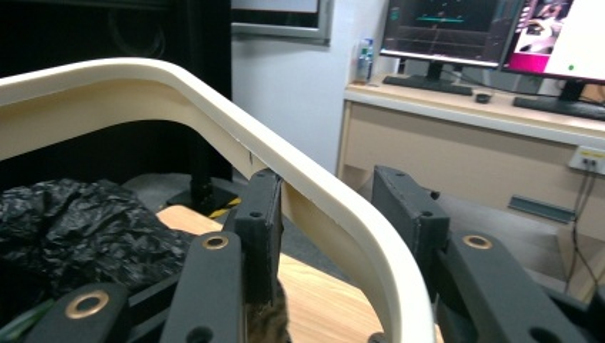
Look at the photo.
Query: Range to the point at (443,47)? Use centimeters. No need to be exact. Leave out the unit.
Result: 155
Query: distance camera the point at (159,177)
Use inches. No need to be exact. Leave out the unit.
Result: 72
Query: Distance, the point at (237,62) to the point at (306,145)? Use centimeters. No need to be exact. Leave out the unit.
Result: 61
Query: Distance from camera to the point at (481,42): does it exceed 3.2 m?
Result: nope
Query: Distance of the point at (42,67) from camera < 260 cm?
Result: yep
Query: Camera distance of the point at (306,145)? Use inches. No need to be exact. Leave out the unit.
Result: 68
